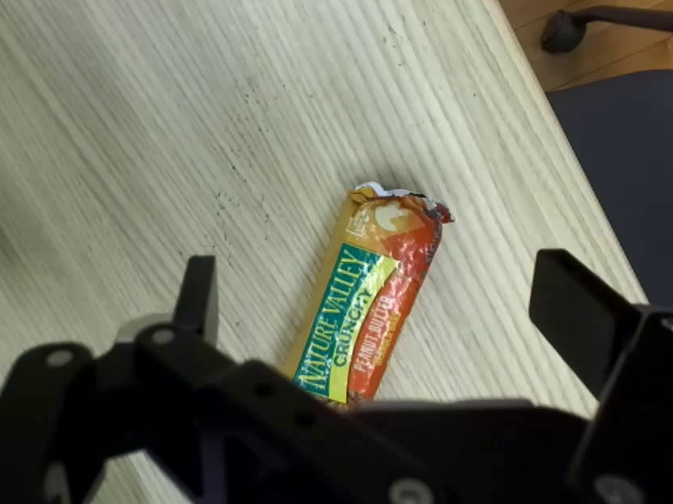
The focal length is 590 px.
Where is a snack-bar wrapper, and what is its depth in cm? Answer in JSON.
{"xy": [386, 238], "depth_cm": 24.5}
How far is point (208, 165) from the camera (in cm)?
26.3
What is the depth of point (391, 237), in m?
0.24
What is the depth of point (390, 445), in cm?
7.9
